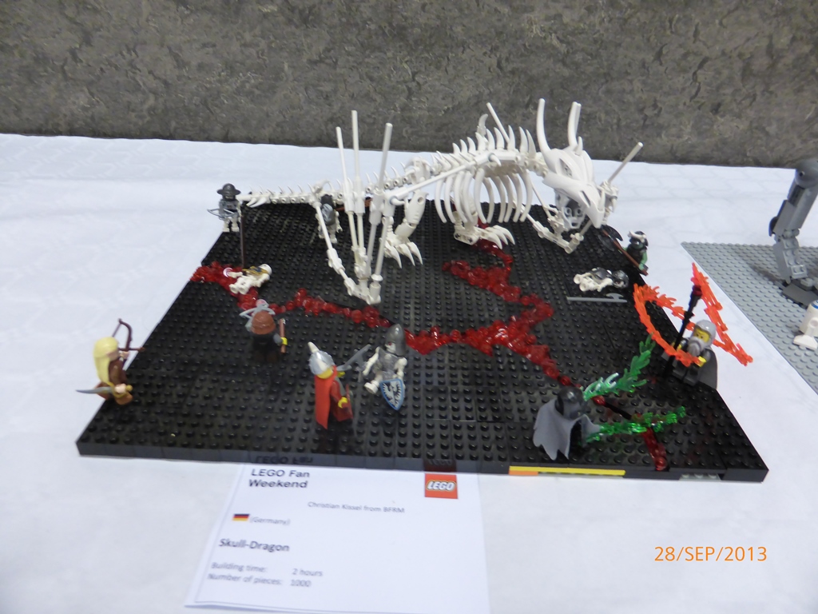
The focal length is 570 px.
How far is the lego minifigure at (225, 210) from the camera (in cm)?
54.7
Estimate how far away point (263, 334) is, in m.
0.367
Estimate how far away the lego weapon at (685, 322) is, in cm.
36.4
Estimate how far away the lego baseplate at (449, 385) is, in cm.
47.4
